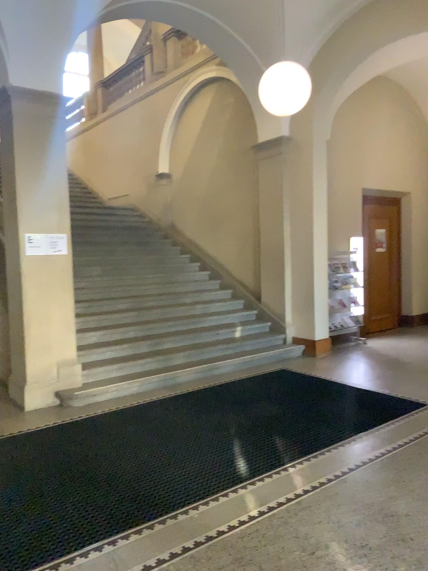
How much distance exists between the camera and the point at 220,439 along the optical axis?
13.0 feet

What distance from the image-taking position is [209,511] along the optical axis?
9.47 ft

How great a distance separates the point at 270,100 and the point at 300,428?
3.08 meters

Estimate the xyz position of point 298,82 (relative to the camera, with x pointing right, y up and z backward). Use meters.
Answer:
(0.82, 1.89, -4.57)

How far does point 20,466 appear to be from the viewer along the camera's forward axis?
354 cm

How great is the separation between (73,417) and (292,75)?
3911 millimetres

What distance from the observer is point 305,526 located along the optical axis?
270 cm

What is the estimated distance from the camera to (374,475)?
129 inches

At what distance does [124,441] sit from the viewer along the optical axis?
3965mm

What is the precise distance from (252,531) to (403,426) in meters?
2.03

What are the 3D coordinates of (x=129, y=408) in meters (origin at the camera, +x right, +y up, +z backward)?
(-0.86, -1.32, -4.87)

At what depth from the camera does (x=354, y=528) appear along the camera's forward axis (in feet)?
8.73

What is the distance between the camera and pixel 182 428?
424 cm

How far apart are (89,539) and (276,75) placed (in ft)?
13.5

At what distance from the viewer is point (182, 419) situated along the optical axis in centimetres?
447

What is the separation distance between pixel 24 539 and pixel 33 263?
2.98 meters

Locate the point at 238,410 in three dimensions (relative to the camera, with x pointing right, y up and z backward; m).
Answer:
(0.25, -1.29, -4.68)
